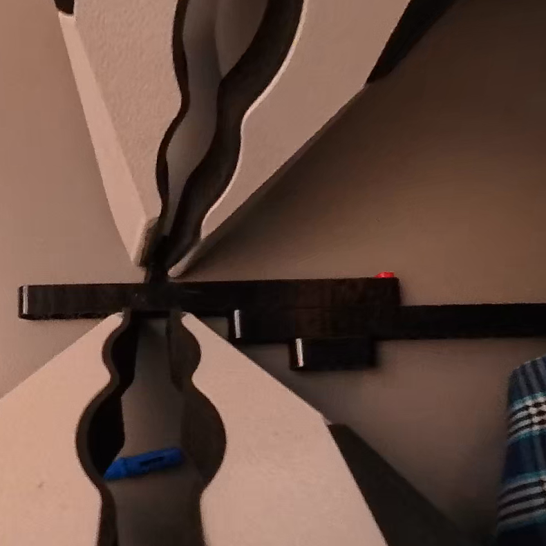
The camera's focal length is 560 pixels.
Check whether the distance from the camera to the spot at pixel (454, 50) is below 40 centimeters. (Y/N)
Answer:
Y.
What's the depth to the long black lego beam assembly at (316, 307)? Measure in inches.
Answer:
6.2 inches.
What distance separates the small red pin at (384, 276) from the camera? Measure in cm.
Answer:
16.7 centimeters.
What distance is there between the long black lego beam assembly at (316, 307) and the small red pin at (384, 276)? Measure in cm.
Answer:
2.2 centimeters.
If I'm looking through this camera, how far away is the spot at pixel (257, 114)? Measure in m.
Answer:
0.122 meters.
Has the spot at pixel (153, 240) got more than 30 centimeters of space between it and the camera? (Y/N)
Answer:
N.
